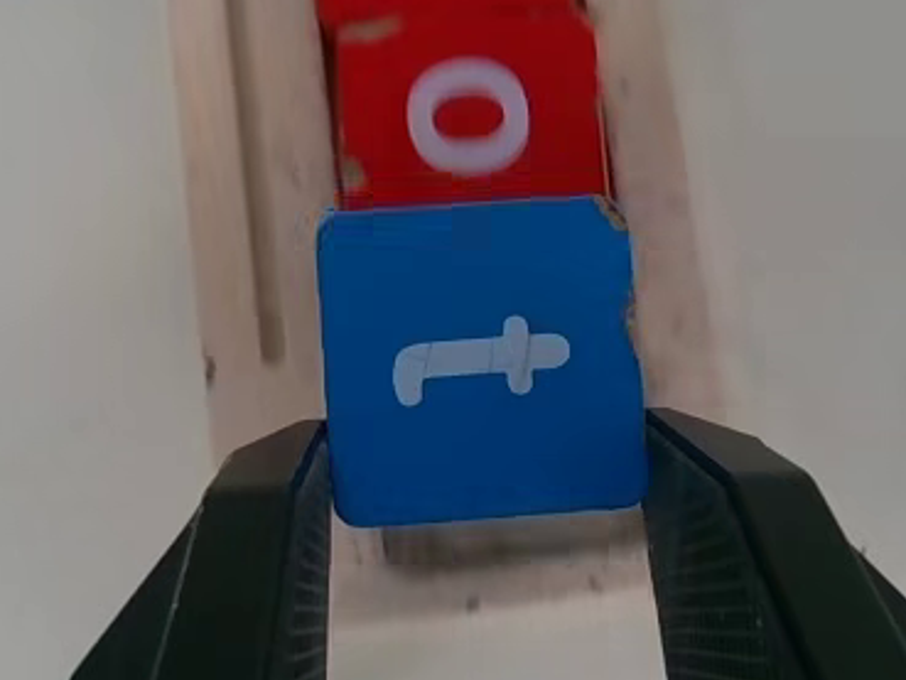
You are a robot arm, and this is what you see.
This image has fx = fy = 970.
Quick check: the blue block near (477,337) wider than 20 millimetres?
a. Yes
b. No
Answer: a
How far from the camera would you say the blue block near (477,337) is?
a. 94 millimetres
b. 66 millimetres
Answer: a
